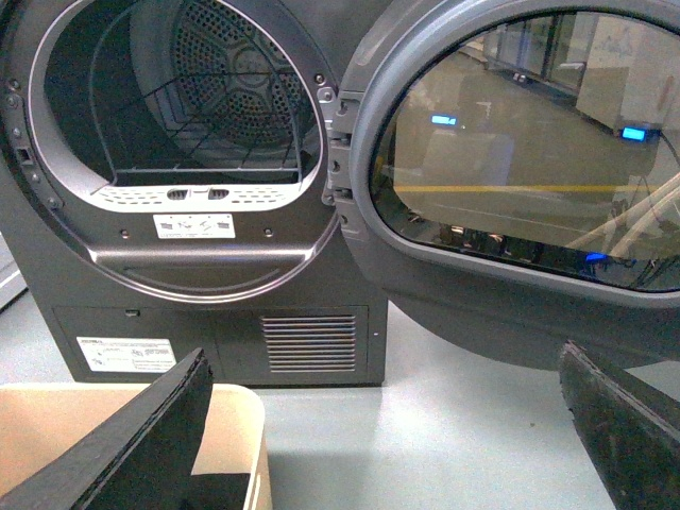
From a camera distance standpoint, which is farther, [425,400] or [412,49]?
[425,400]

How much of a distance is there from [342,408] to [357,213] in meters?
0.41

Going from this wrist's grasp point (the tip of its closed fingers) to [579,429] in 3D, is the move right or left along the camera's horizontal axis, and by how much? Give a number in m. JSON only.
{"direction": "right", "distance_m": 0.044}

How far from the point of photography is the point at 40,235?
2.061 feet

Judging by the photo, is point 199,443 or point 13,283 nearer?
point 199,443

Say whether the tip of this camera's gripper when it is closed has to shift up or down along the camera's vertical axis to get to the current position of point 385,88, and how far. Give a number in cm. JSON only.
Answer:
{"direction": "up", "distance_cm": 18.7}

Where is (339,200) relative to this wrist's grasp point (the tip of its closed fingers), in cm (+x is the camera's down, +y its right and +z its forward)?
(-9.7, -0.9, 42.2)

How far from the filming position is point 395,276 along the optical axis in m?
0.53

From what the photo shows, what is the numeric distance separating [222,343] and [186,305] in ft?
0.32

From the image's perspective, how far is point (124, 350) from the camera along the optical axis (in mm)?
749

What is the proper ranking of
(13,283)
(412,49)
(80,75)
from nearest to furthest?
(412,49), (80,75), (13,283)

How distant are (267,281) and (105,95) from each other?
0.38 m

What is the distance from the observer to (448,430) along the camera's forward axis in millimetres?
718

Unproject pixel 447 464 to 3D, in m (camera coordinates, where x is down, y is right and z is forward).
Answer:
(0.324, 0.170, 0.665)

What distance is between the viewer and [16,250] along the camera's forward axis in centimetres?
64.3

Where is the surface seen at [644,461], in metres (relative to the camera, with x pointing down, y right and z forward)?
(0.036, 0.054, 0.074)

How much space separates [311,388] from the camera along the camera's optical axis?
31.46 inches

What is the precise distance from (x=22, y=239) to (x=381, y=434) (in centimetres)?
64.4

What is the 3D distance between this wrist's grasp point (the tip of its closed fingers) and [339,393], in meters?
0.72

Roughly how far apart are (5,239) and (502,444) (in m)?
0.84

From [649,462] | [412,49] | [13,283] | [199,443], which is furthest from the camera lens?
[13,283]

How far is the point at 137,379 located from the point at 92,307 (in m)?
0.17

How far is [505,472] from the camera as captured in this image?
0.65m

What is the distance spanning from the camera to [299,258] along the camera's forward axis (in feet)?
2.13

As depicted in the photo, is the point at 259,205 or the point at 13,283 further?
the point at 13,283

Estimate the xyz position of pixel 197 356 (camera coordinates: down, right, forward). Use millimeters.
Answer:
(22, -32, 95)

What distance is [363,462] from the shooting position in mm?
670
